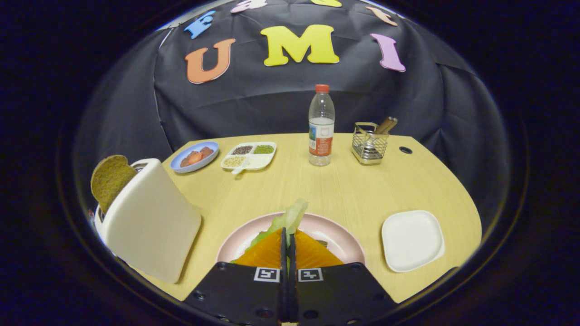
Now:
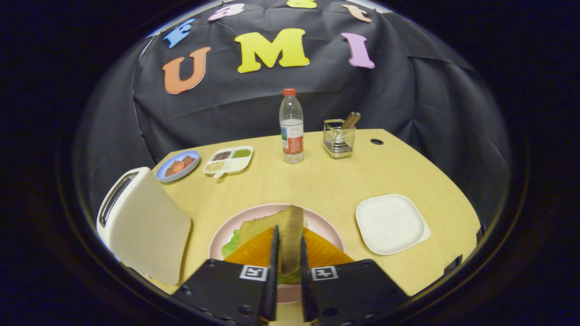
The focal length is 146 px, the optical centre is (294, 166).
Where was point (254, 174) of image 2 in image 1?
[275, 173]
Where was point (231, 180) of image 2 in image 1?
[250, 178]
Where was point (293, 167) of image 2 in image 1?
[318, 170]
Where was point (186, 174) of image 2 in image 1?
[202, 167]
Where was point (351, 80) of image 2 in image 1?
[381, 83]
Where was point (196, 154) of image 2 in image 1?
[215, 146]
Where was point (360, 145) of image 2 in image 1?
[390, 152]
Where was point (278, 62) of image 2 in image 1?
[306, 58]
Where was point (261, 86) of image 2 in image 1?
[288, 81]
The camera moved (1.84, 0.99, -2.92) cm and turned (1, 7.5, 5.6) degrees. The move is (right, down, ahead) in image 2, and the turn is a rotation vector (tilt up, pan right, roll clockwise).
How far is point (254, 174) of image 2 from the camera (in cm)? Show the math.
Same point in image 1: (275, 173)
Lens distortion: small
Corrected for the turn = (275, 173) rotated by (-1, -7.5, -5.6) degrees = (256, 179)
Parallax in y = 179 - 174 = 5 px, too small to triangulate
Estimated depth ≈ 39.2 cm
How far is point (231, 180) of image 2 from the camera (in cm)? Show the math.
Same point in image 1: (250, 178)
Lens distortion: small
Corrected for the turn = (250, 178) rotated by (-1, -7.5, -5.6) degrees = (230, 187)
Parallax in y = 187 - 180 = 7 px, too small to triangulate
Estimated depth ≈ 37.0 cm
